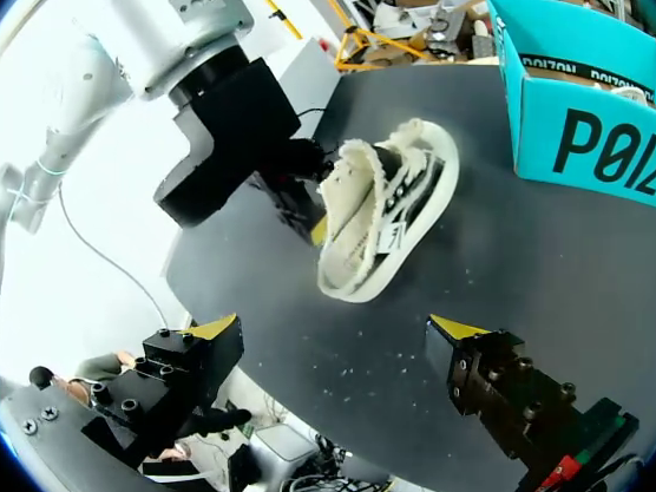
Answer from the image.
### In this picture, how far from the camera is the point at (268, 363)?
It's roughly 34.7 cm from the lens.

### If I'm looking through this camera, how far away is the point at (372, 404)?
Maybe 24.9 cm.

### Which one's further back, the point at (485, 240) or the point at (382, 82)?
The point at (382, 82) is deeper.

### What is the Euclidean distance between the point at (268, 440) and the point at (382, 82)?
It's about 124.3 cm.

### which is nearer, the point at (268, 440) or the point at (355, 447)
The point at (355, 447) is the nearer one.

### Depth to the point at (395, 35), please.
Looks like 162.8 cm.

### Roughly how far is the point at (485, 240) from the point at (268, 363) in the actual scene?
approx 34.6 cm

